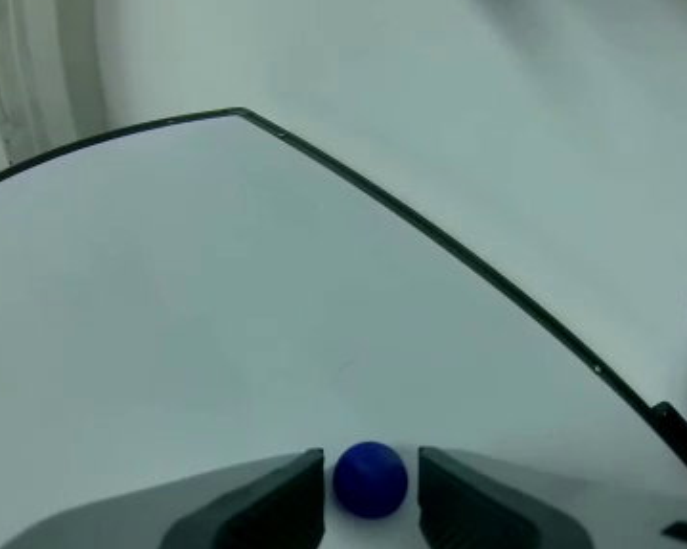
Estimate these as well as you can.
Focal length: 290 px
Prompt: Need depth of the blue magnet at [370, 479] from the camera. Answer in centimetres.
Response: About 9.1 cm.

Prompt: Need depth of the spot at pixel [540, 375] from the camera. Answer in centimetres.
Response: About 15.3 cm.

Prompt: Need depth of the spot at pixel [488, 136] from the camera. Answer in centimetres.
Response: About 23.2 cm.

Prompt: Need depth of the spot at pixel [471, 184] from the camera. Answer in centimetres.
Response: About 26.2 cm.

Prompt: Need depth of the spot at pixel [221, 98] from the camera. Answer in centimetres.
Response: About 49.3 cm.

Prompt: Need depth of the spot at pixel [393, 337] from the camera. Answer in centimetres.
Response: About 15.1 cm.

